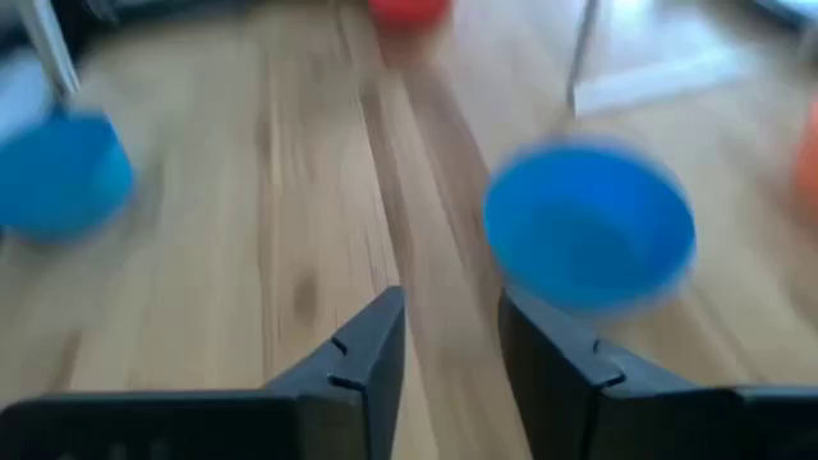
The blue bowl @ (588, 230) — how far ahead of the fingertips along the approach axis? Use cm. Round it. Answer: 18cm
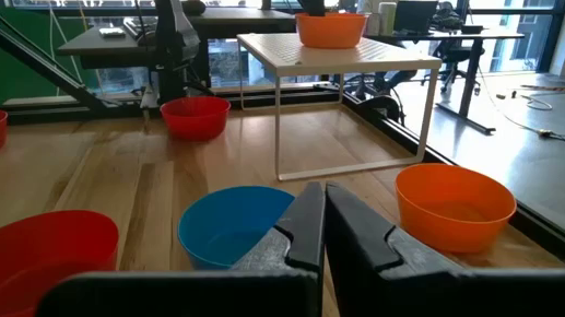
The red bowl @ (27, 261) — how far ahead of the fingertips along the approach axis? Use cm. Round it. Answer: 16cm
